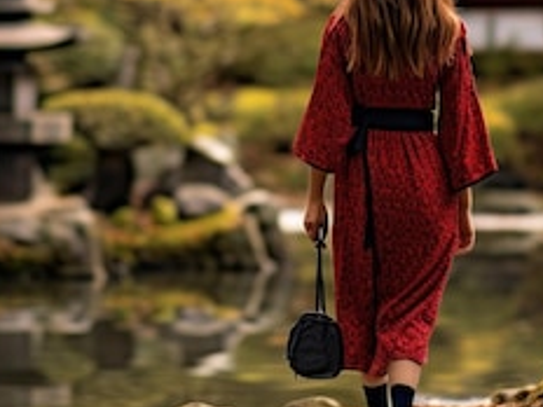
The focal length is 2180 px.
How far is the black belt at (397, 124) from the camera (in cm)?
801.6
